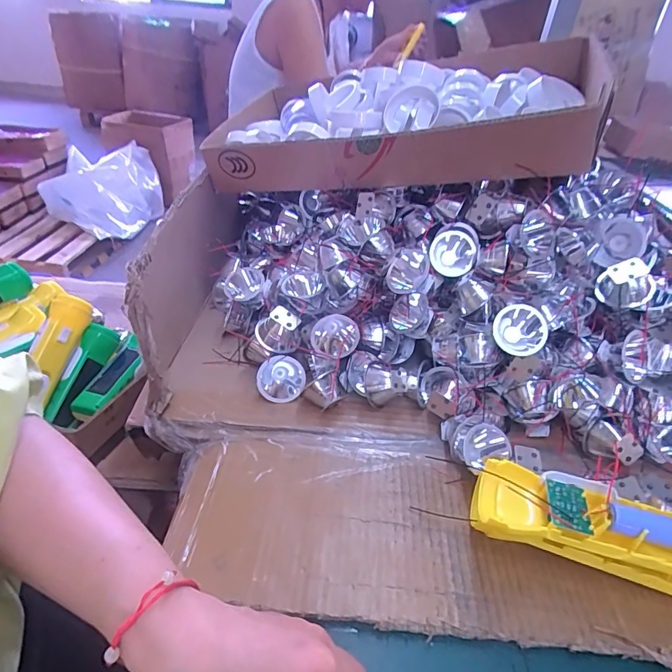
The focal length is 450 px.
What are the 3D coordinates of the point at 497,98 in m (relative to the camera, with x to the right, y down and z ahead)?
(0.163, -0.239, 0.451)

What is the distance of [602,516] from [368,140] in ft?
1.20

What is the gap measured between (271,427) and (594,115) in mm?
367

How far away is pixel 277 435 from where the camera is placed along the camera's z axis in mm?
396

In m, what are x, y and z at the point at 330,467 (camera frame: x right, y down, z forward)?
(-0.005, 0.110, 0.375)

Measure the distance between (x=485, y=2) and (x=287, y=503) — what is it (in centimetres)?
217.6

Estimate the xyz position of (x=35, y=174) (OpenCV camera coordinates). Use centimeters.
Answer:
(-153.2, -82.4, 228.5)

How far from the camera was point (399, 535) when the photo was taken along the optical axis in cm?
32.6

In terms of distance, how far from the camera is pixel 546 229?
15.78 inches

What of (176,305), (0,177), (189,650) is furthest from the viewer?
(0,177)

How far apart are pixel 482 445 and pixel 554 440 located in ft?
0.26

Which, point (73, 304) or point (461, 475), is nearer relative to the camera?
point (461, 475)

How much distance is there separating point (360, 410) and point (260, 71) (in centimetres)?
97.0

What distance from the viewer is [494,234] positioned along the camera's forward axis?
443 millimetres

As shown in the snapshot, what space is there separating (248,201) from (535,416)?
50.6 centimetres

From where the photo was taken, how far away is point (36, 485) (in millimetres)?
246

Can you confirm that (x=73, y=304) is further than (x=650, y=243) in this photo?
Yes

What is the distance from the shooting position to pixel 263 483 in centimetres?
36.2

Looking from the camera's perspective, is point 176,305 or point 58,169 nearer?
point 176,305

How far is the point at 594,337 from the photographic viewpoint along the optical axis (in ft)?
1.33

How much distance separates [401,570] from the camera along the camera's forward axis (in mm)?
305

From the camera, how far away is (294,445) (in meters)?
0.39

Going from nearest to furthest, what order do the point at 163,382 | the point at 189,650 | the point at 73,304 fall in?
the point at 189,650 → the point at 163,382 → the point at 73,304
